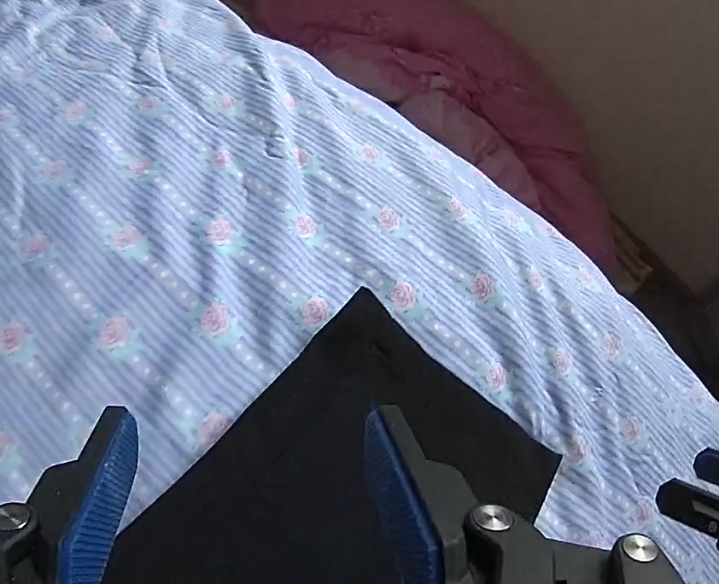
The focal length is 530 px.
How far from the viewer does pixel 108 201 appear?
328mm

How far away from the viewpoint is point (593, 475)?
1.081 feet

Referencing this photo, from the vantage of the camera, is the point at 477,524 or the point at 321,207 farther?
the point at 321,207

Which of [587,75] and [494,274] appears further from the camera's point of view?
[587,75]

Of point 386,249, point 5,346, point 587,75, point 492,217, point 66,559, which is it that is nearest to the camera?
point 66,559

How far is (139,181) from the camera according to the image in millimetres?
343

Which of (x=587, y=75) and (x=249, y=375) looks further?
(x=587, y=75)

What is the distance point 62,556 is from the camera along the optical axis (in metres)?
0.06

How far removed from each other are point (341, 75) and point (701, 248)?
983 millimetres

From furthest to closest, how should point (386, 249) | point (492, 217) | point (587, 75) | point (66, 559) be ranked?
1. point (587, 75)
2. point (492, 217)
3. point (386, 249)
4. point (66, 559)

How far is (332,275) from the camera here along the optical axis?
1.134 ft

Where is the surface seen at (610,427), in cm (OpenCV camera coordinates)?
(19.2, 9.8, 35.3)

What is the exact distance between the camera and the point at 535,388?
34.9 cm

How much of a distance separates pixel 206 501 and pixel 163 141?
0.26 metres

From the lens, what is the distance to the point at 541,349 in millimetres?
366

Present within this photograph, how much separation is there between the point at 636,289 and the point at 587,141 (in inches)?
14.94

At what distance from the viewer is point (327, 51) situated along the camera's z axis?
0.99 meters

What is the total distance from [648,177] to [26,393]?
1288mm

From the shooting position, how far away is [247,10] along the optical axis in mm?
1141

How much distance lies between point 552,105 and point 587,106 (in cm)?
11.1

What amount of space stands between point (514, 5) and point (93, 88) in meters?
0.98

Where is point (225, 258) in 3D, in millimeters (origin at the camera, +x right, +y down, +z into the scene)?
(-87, -22, 331)

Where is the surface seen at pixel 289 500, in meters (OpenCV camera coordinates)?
(-0.034, 0.114, 0.269)
